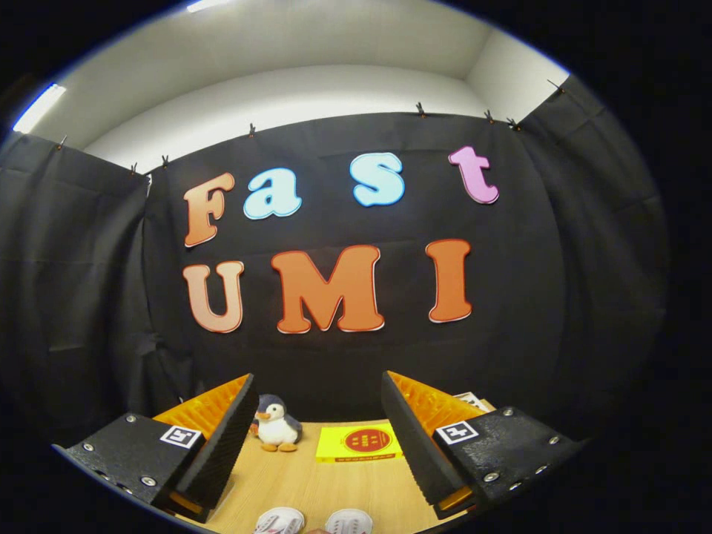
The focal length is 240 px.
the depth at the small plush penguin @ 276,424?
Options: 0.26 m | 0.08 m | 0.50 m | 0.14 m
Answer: 0.50 m
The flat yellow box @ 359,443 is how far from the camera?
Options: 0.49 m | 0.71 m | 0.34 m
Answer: 0.49 m
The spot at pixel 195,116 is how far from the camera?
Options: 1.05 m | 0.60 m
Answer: 1.05 m
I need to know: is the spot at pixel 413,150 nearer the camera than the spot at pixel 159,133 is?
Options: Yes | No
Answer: Yes
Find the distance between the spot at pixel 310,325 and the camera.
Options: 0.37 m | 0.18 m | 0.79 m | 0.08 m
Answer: 0.79 m
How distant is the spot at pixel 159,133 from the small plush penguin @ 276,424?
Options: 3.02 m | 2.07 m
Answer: 2.07 m
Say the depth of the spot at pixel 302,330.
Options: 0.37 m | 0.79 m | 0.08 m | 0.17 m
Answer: 0.79 m
